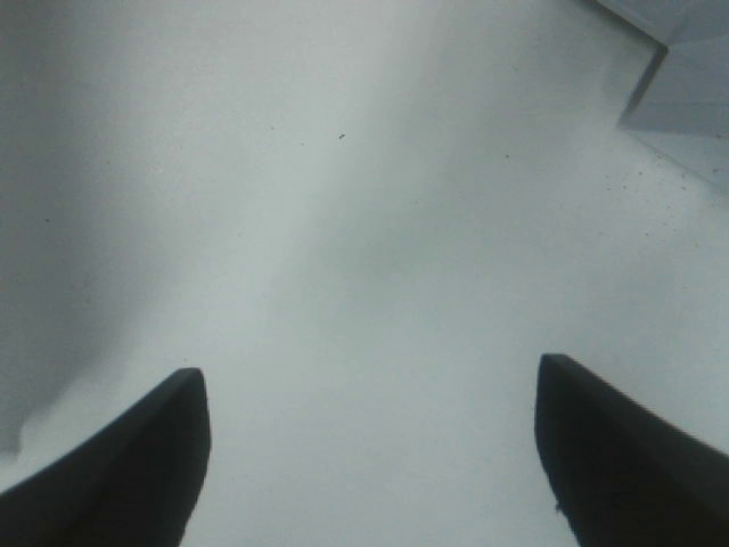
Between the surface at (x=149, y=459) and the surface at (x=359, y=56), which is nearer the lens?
The surface at (x=149, y=459)

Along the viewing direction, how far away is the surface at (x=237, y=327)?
0.253 m

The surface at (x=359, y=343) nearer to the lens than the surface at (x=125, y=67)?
No

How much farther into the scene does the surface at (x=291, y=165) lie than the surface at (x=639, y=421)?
0.144 m

